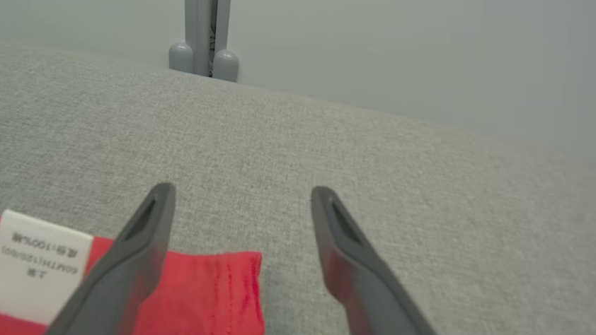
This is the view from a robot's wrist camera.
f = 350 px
**ok so the grey post near (207, 3) and pixel (217, 278), which one is further away from the camera in this shot
Use a full sentence.**
For the grey post near (207, 3) versus pixel (217, 278), the deeper object is the grey post near (207, 3).

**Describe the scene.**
Two dark gripper fingers reach over a grey, textured surface. At the lower left lies a piece of red fabric with a white printed label on it. A grey metal post stands at the far edge, in front of a plain pale background.

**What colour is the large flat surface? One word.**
Grey

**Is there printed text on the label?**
Yes, there is.

**Estimate the distance from the camera to pixel (132, 261). Use a full sentence.**
The range from the camera to pixel (132, 261) is 71 millimetres.

**which is nearer, pixel (65, 215) or pixel (371, 214)
Use a full sentence.**
Of pixel (65, 215) and pixel (371, 214), the shallower in depth is pixel (65, 215).

